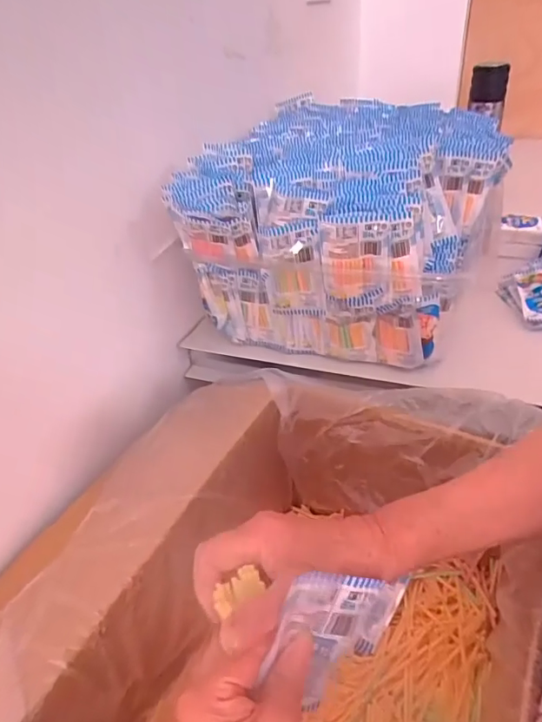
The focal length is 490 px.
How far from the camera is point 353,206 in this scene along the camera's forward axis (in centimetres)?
46.8

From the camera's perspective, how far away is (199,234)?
48.0cm

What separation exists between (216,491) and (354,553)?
0.522ft

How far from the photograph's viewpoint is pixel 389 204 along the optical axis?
452 mm

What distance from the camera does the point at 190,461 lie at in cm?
44.5

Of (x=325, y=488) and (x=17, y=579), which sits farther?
(x=325, y=488)

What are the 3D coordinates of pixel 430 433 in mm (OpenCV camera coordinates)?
(146, 66, 446)

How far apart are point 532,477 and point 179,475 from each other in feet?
0.906

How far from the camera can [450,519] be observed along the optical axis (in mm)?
306

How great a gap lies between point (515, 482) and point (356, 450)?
0.677ft

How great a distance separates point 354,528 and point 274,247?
0.286 metres

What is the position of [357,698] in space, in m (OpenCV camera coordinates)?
(0.078, 0.304, 0.440)

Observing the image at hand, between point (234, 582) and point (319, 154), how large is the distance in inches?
17.93

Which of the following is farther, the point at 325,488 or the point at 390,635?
the point at 325,488

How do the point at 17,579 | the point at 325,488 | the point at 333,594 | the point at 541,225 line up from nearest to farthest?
the point at 333,594
the point at 17,579
the point at 325,488
the point at 541,225

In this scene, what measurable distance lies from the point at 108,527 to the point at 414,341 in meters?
0.338

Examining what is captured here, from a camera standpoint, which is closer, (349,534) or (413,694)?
(349,534)

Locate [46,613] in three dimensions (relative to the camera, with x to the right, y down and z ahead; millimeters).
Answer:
(-153, 172, 331)

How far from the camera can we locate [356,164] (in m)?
0.504

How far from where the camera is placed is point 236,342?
0.605m

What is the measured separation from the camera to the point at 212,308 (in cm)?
58.3

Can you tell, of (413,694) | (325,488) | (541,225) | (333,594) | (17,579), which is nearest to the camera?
(333,594)

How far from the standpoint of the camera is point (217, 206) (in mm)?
463
